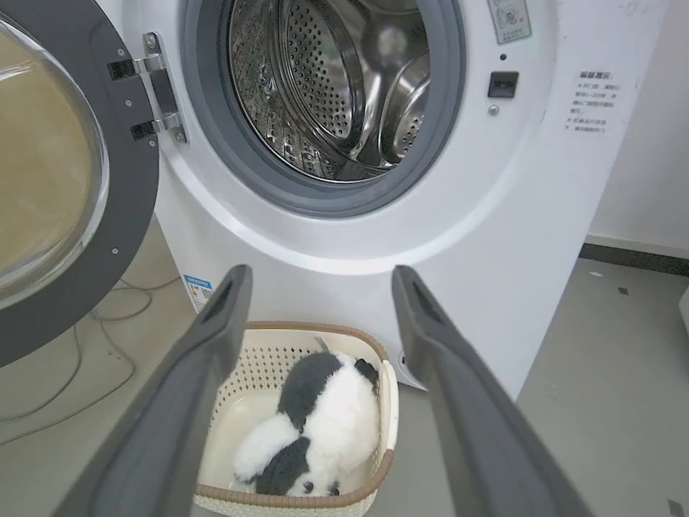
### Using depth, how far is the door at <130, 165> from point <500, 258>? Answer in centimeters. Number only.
47.4

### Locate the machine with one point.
<502, 200>

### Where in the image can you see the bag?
Bag not visible

